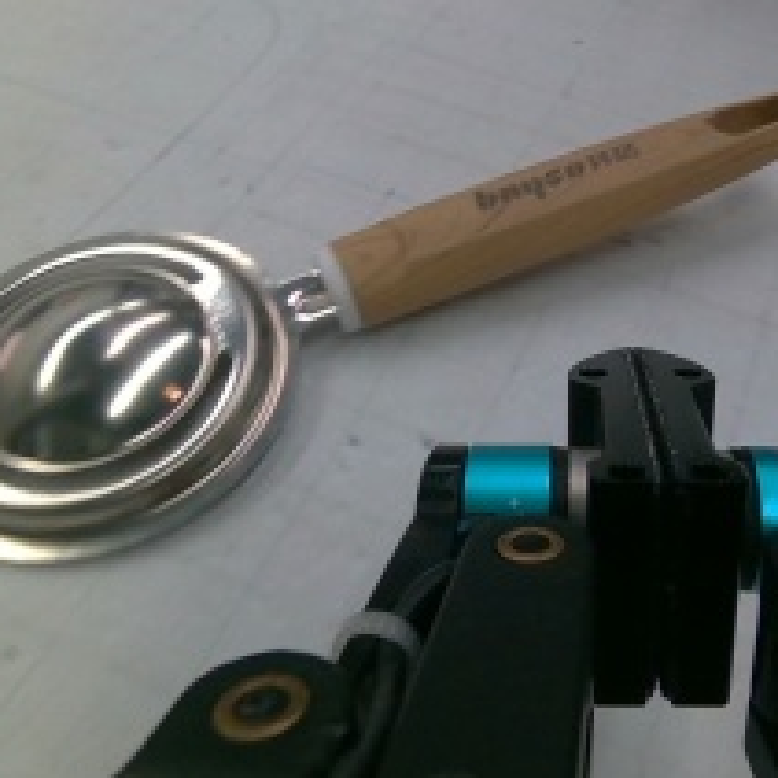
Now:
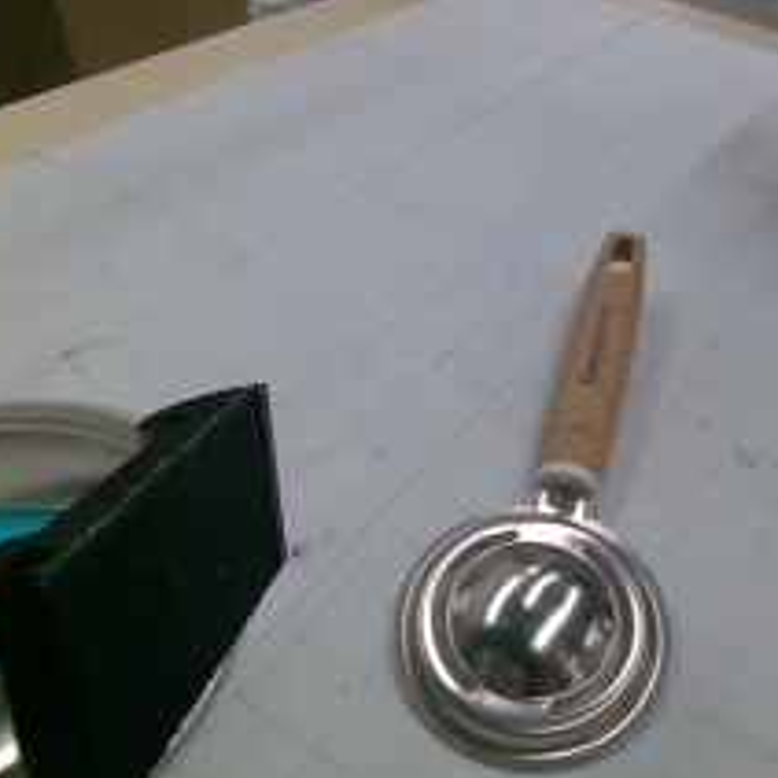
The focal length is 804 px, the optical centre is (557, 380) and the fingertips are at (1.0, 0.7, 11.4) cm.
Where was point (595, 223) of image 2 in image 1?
out of view
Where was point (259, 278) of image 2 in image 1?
out of view
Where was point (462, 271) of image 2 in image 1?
[202, 23]
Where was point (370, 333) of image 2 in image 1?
[57, 120]
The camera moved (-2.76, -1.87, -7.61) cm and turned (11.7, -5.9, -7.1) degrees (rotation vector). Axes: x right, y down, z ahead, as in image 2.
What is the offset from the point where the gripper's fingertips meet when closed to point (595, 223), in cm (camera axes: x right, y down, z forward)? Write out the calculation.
In image 1: out of view, so can't triangulate
Estimated depth ≈ 37.1 cm
Right of the camera = (x - centre x) × depth / focal length = (595 - 557) × 37.1 / 804 = 1.8 cm
Down from the camera = (y - centre y) × depth / focal length = (223 - 380) × 37.1 / 804 = -7.2 cm
Offset = (right, down, depth) - fingertips = (1.8, -7.2, 37.1) - (1.0, 0.7, 11.4) = (0.8, -7.9, 25.7) cm
Would the fingertips close on that exact spot? no
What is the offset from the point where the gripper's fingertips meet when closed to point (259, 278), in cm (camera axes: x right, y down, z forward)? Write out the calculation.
In image 1: out of view, so can't triangulate
Estimated depth ≈ 31.5 cm
Right of the camera = (x - centre x) × depth / focal length = (259 - 557) × 31.5 / 804 = -11.7 cm
Down from the camera = (y - centre y) × depth / focal length = (278 - 380) × 31.5 / 804 = -4.0 cm
Offset = (right, down, depth) - fingertips = (-11.7, -4.0, 31.5) - (1.0, 0.7, 11.4) = (-12.7, -4.7, 20.1) cm
Would the fingertips close on that exact spot? no
